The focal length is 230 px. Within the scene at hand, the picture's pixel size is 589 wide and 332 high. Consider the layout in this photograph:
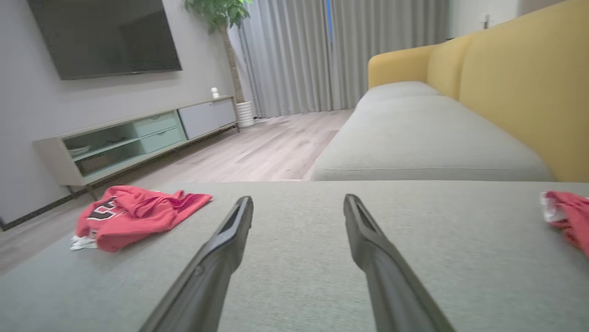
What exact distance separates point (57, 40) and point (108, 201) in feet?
7.137

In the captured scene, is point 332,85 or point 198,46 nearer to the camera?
point 198,46

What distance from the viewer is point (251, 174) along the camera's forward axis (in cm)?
161.6

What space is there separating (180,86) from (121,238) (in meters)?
2.897

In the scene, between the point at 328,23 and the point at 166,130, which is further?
the point at 328,23

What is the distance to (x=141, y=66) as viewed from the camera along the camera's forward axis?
2177mm

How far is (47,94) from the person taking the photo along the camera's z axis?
5.325ft

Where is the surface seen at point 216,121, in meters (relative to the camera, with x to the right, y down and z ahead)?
(-0.944, -0.762, 2.742)

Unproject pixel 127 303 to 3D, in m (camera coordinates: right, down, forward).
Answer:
(-0.190, 0.135, 0.253)

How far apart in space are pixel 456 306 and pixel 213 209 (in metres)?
0.370

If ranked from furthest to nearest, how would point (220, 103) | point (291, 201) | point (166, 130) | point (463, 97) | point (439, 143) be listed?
1. point (220, 103)
2. point (166, 130)
3. point (463, 97)
4. point (439, 143)
5. point (291, 201)

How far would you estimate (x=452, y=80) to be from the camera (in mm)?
1358

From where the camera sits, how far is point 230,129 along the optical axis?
344.3 cm

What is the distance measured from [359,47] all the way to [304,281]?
12.068 feet

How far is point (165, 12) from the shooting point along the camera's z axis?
2.369 metres

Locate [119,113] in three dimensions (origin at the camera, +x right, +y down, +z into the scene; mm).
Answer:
(-1655, -679, 2105)

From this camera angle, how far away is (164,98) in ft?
8.248

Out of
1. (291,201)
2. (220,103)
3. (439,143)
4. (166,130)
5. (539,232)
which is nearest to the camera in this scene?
(539,232)

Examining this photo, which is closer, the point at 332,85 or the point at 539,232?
the point at 539,232

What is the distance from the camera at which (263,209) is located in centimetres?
38.0

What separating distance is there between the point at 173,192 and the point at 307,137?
1854 millimetres

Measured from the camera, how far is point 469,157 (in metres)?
0.519

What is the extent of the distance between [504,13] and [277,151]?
1.812 meters
